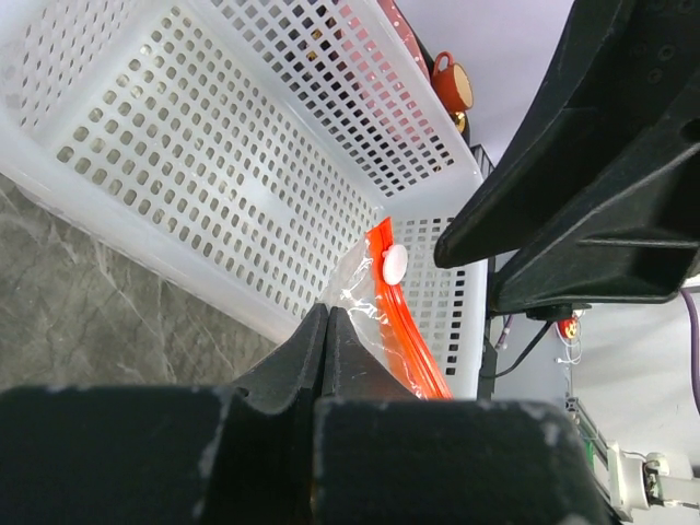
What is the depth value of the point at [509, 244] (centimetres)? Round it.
approximately 18 centimeters
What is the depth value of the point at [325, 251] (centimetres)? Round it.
approximately 37 centimeters
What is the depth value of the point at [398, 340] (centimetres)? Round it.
approximately 17 centimeters
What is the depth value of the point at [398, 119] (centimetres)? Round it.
approximately 38 centimeters
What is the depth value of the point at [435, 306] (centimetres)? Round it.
approximately 38 centimeters
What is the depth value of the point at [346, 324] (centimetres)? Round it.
approximately 12 centimeters
